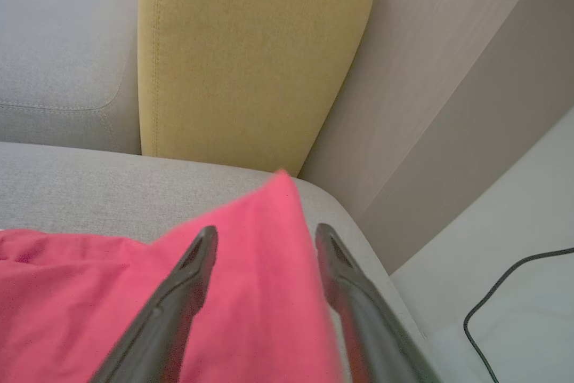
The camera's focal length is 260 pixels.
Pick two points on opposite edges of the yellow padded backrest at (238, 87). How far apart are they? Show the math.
Actual size ≈ 30.2 cm
Edges: (138, 87), (339, 87)
Size in pixels = 339 - 138 = 201 px
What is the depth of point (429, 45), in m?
0.31
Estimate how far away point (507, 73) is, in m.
0.27
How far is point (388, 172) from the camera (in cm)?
36.8
